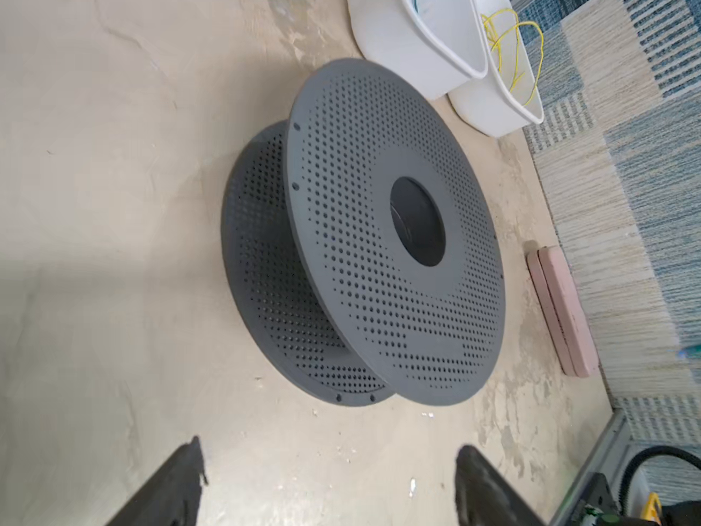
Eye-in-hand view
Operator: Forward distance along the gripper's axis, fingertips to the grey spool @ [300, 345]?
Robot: 0.111 m
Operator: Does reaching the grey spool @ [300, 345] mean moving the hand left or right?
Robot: left
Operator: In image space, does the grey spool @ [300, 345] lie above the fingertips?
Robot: yes
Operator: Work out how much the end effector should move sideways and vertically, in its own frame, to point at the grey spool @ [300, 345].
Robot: 0.015 m left / 0.050 m down
